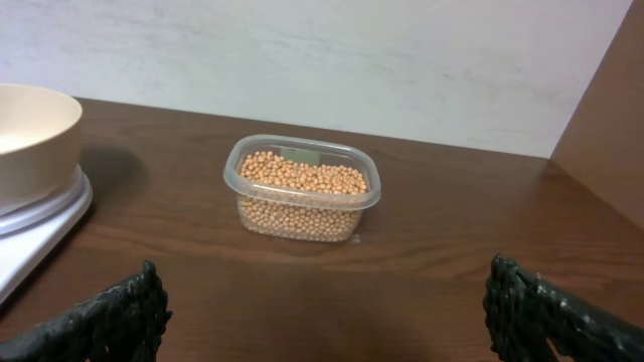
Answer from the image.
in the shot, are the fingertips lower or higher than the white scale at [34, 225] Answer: lower
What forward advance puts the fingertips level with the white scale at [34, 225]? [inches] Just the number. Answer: 6.4
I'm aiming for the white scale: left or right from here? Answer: left
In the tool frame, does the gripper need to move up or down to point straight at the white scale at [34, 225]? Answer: down
